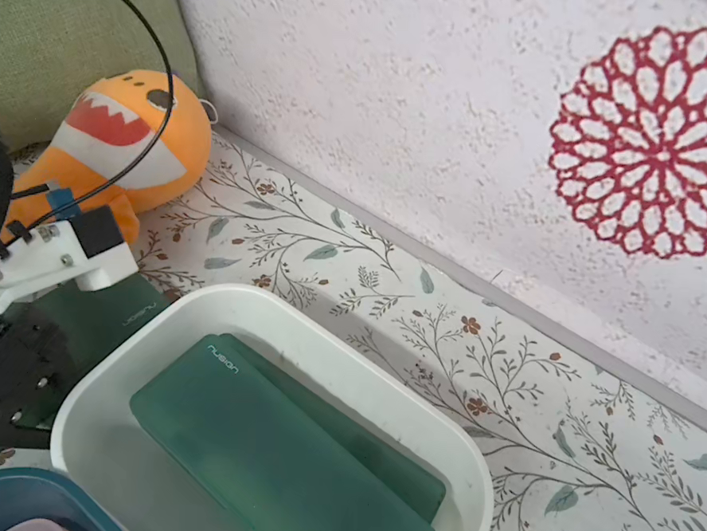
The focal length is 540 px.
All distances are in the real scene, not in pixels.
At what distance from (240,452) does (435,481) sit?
128mm

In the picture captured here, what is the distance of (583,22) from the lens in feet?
1.222

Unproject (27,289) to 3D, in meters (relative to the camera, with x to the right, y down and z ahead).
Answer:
(-0.189, 0.015, 0.332)

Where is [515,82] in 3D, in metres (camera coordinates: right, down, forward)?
(0.130, -0.133, 0.423)

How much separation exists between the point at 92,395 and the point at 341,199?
0.301 m

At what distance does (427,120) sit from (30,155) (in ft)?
1.228

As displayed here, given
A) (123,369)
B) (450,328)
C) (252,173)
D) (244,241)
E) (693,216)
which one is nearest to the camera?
(123,369)

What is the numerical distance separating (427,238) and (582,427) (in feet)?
0.759

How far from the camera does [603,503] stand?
37.8 centimetres

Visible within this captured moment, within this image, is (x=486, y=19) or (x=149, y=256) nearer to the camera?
(x=486, y=19)

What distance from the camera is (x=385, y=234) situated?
1.768ft

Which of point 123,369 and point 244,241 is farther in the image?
point 244,241

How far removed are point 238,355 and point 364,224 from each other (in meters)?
0.215

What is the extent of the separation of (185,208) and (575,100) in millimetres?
355

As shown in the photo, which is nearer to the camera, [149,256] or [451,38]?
[451,38]

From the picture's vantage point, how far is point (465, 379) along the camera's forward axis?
437 millimetres

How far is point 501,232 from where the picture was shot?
1.664ft

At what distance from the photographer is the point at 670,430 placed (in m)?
0.423

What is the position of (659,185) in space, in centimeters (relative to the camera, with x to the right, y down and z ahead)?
(23.9, -5.7, 39.9)

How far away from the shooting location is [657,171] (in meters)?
0.395

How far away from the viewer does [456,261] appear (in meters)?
0.544

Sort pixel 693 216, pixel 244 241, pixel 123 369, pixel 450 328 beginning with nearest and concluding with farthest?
pixel 123 369, pixel 693 216, pixel 450 328, pixel 244 241

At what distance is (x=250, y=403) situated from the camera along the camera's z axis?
0.350m
